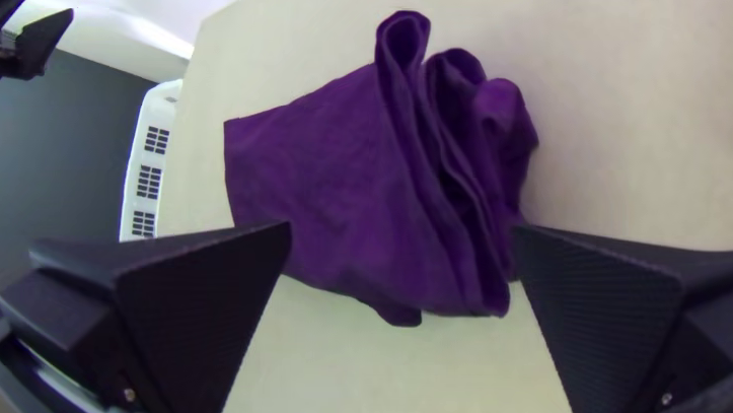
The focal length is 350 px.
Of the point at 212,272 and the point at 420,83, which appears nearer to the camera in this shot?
the point at 212,272

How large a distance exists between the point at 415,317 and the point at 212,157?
0.402 meters

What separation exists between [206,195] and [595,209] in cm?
50.3

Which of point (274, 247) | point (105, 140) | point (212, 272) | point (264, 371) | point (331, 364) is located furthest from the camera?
point (105, 140)

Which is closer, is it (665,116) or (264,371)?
(665,116)

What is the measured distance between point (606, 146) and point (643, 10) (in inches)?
4.14

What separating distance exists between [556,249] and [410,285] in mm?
107

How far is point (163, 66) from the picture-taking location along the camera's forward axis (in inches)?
44.66

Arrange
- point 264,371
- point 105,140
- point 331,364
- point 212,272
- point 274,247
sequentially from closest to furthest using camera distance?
point 212,272, point 274,247, point 331,364, point 264,371, point 105,140

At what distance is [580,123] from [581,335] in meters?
0.173

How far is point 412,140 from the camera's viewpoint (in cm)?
15.7

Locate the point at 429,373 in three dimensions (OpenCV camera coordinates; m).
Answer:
(0.046, 0.135, 0.252)

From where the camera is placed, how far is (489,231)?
0.157 m

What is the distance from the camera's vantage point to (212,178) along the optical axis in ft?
1.609

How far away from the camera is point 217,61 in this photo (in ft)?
1.756

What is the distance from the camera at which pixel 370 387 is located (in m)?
0.287

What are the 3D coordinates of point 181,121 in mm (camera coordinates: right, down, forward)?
(-375, -153, 615)

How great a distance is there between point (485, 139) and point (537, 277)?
0.093m

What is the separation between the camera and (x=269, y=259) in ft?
0.318

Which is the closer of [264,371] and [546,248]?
[546,248]

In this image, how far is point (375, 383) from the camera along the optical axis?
284 millimetres

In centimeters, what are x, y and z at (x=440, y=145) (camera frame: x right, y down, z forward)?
(3.3, -2.7, 15.2)

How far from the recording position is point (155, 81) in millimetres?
1369
